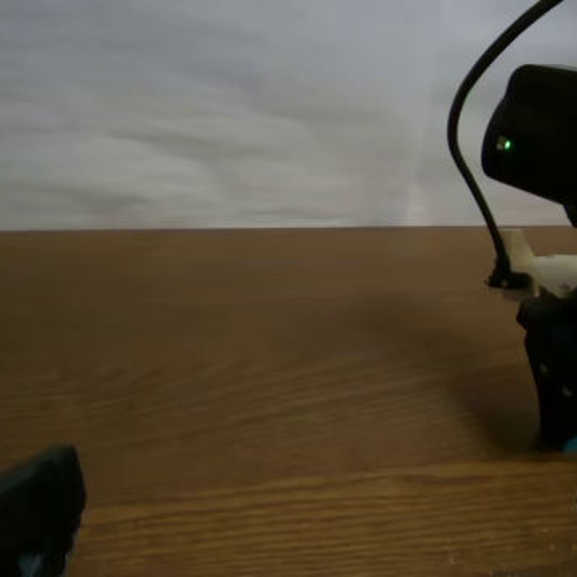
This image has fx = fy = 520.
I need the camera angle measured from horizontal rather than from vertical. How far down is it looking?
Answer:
Approx. 30 degrees.
